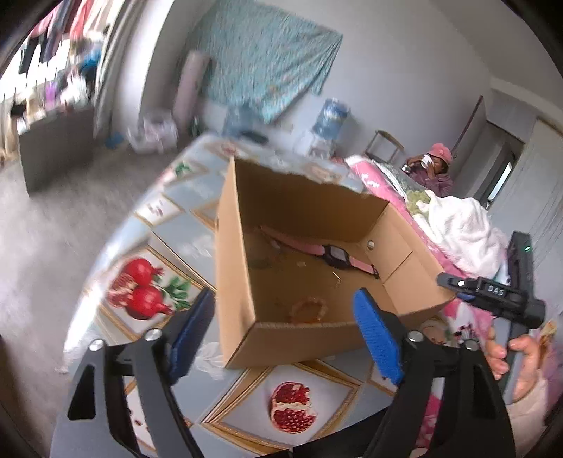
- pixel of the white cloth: <457, 229>
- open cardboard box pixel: <316, 218>
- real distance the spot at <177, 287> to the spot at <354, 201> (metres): 0.301
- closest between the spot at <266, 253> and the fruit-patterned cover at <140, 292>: fruit-patterned cover at <140, 292>
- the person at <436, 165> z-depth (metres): 1.280
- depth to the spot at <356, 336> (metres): 0.169
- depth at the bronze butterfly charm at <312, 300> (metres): not in this picture
